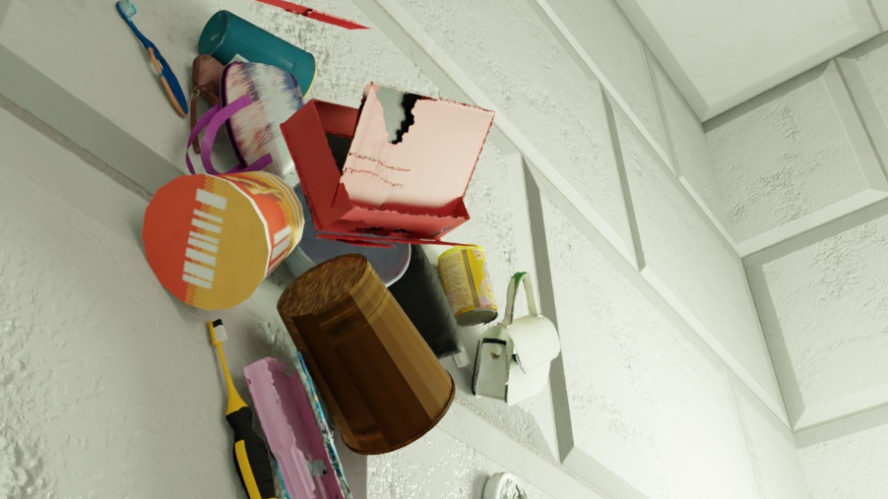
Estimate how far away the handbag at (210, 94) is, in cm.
97.3
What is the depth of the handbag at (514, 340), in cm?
124.1
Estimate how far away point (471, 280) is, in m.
1.227
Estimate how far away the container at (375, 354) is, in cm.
90.9
